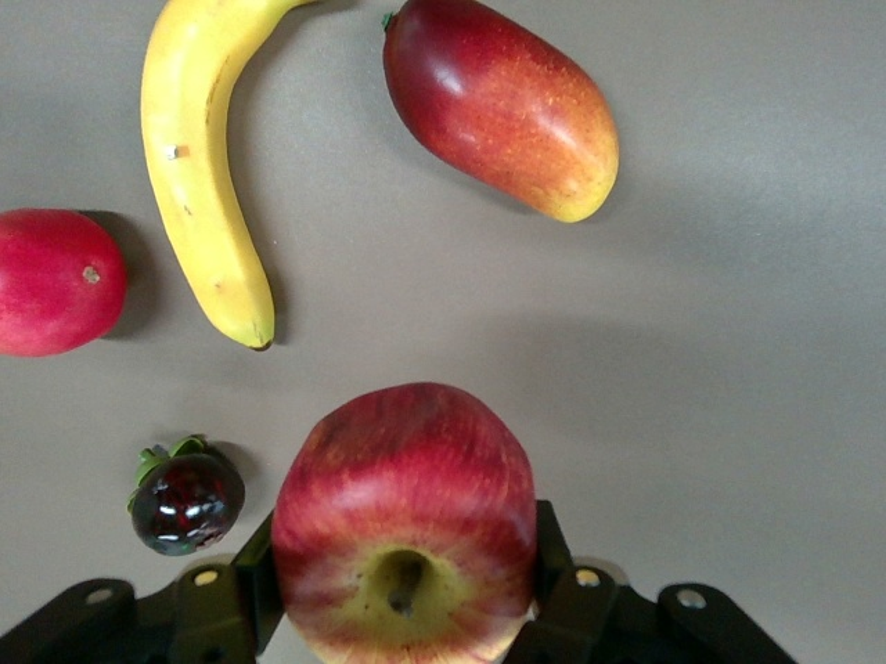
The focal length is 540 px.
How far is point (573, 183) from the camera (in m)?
0.233
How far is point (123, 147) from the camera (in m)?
0.284
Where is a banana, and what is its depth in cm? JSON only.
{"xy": [204, 40], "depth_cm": 23.5}
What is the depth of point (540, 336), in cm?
30.5
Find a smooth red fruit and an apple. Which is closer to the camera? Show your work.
Smooth red fruit: pixel (62, 269), depth: about 25.1 cm
Apple: pixel (404, 522), depth: about 11.5 cm
Comparison: 11.5 < 25.1
Answer: apple
